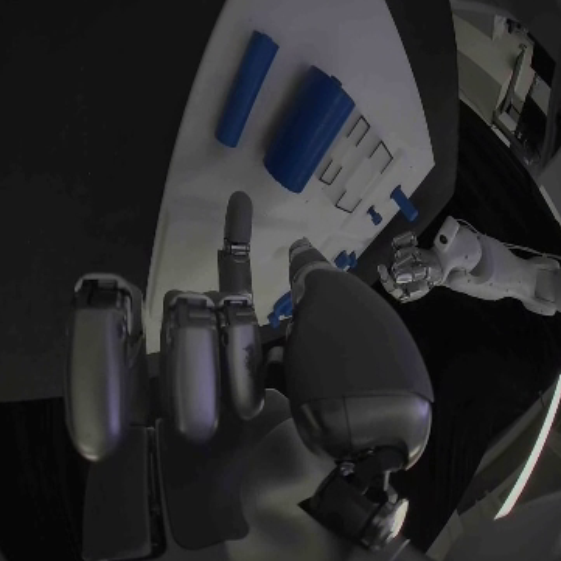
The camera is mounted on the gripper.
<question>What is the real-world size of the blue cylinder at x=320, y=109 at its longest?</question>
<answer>About 0.060 meters</answer>
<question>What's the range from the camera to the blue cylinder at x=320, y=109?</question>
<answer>About 0.101 meters</answer>
